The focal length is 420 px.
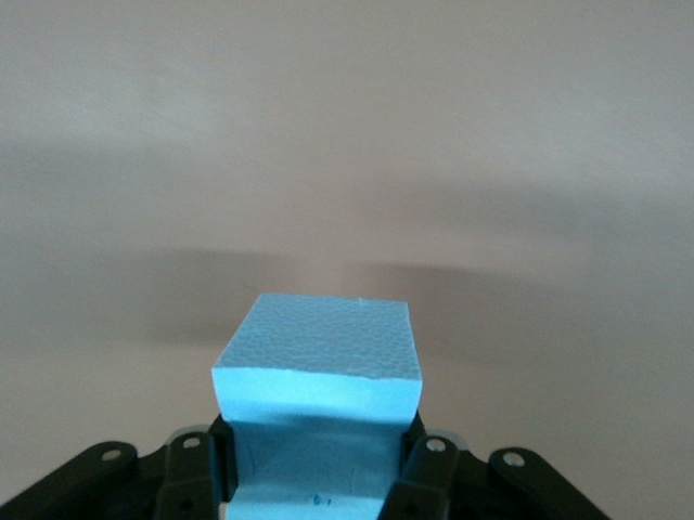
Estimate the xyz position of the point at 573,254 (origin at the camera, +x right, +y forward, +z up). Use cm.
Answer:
(15.2, 28.5, 0.7)

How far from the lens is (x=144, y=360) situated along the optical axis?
302 mm

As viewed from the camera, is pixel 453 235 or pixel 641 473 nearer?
pixel 453 235

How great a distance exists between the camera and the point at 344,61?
257 millimetres

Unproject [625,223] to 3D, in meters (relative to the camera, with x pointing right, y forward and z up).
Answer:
(0.185, 0.281, 0.028)

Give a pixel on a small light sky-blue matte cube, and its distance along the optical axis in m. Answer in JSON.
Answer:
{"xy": [317, 368], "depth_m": 0.130}

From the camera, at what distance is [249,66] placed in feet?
0.845

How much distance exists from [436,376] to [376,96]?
197 millimetres

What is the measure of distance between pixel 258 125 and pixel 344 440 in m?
0.204

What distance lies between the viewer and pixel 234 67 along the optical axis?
0.845ft

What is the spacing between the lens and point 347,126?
266 mm

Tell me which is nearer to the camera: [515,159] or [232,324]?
[515,159]

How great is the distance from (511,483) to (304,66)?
0.245 m

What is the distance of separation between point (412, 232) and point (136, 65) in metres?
0.203

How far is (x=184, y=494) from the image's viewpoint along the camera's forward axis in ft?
0.288

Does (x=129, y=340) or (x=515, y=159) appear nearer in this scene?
(x=515, y=159)

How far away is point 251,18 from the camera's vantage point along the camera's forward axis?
9.90 inches

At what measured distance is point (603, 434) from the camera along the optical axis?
317 mm
